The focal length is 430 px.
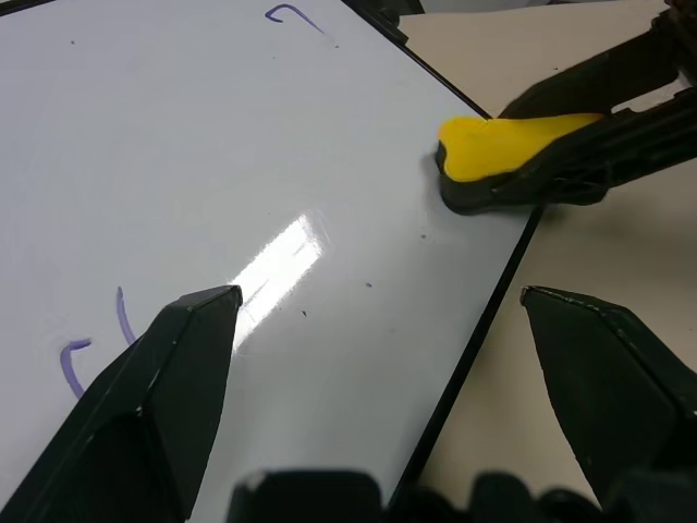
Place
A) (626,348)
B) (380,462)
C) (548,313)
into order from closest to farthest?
(626,348)
(548,313)
(380,462)

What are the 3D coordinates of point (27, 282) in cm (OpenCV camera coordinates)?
(-8.1, 0.6, 10.8)

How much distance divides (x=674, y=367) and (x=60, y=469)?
0.282ft

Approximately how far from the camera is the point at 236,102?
0.16m

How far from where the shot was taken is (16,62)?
0.13 m

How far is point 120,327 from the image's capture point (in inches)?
4.41

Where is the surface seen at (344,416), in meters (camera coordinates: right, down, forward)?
(-0.001, 0.044, 0.123)

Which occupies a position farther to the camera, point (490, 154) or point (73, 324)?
point (490, 154)

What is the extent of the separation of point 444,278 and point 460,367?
1.33 inches

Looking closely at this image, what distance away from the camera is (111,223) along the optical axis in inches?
4.83

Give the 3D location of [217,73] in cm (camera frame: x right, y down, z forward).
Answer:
(-5.0, -7.1, 16.2)

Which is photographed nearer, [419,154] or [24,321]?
[24,321]

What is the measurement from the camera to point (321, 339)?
13.1cm

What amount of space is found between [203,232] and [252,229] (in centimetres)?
1.5

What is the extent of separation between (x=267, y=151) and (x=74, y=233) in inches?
2.65

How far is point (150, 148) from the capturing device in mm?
138

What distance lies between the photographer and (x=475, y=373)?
15.4 cm

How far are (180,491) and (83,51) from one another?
147 mm

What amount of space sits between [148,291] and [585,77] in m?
0.17

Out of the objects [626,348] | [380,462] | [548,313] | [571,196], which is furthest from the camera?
[571,196]

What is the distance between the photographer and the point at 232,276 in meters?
0.13

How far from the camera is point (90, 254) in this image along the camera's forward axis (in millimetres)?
117

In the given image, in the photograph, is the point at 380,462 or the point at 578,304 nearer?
the point at 578,304
